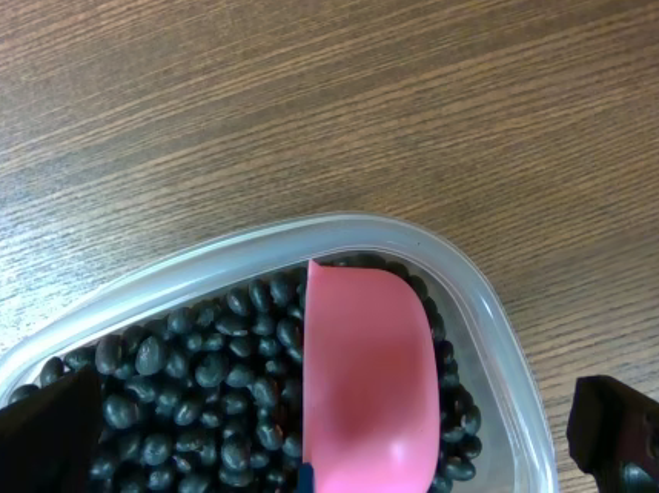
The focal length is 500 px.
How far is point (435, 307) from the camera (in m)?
0.14
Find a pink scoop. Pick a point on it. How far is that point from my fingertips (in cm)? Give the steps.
Where the fingertips would meet: pixel (342, 398), depth: about 9.5 cm
Pink scoop: pixel (370, 370), depth: about 13.1 cm
Ahead = object depth - fingertip depth = 13.1 - 9.5 = 3.6 cm
Right of the fingertips: about 0.7 cm
Down from the fingertips: about 0.6 cm
Total distance = sqrt(ahead^2 + right^2 + down^2) = sqrt(3.6^2 + 0.7^2 + 0.6^2) = 3.7 cm
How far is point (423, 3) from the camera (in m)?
0.20
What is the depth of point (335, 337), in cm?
13.2
